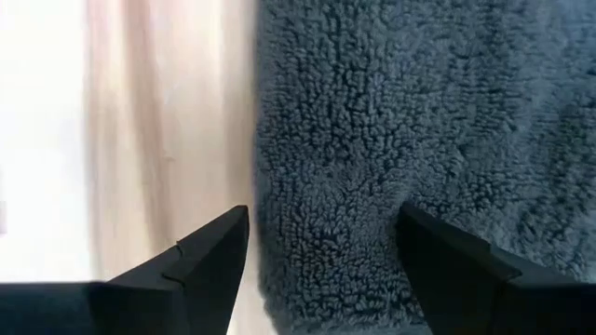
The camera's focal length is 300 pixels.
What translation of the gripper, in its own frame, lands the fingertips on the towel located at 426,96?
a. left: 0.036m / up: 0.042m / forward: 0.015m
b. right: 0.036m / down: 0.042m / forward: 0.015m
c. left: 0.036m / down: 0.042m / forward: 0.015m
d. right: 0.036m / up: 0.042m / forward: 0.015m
d.
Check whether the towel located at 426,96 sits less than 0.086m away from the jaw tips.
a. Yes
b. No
a.
